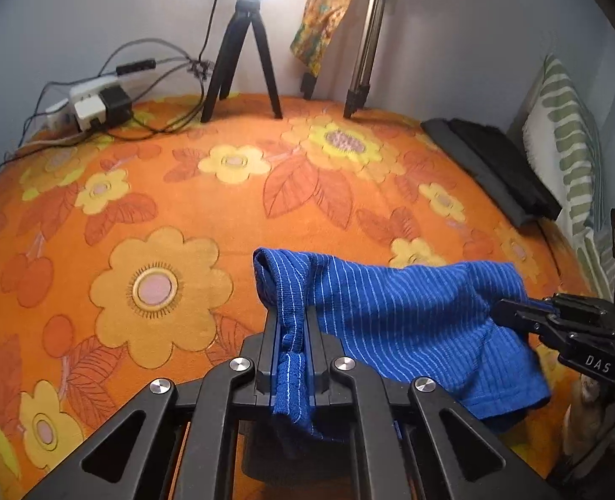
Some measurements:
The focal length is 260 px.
1. How far back from the lens is the folded black garment seen at x=491, y=165? Use a full sentence.
The camera sees the folded black garment seen at x=491, y=165 at a depth of 35.5cm.
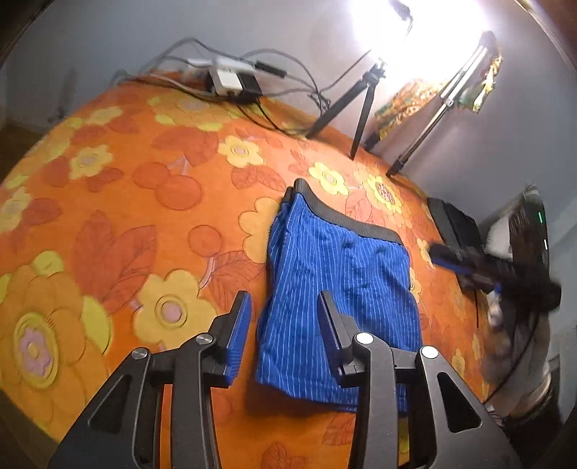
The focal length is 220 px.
2. How far back from the lens is the dark grey waistband seen at x=344, y=220? Use a full sentence.
The camera sees the dark grey waistband seen at x=344, y=220 at a depth of 28.0cm.
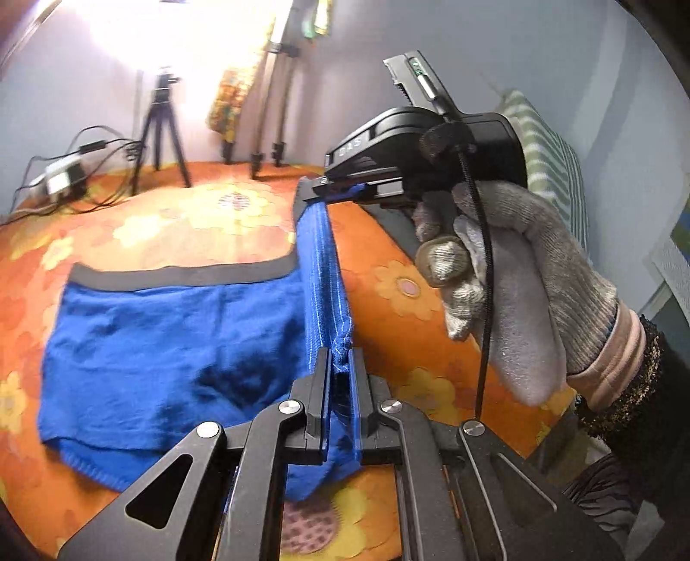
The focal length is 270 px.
3. How far back from the lens is the grey waistband seen at x=181, y=272? Use a full sentence.
The camera sees the grey waistband seen at x=181, y=272 at a depth of 25.1cm.
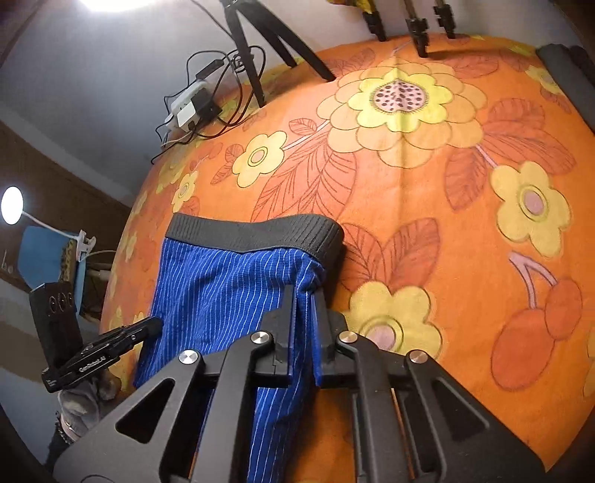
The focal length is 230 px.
4. How far back from the lens is the spot at x=297, y=285? Use a full sentence.
The camera sees the spot at x=297, y=285 at a depth of 12.4cm.
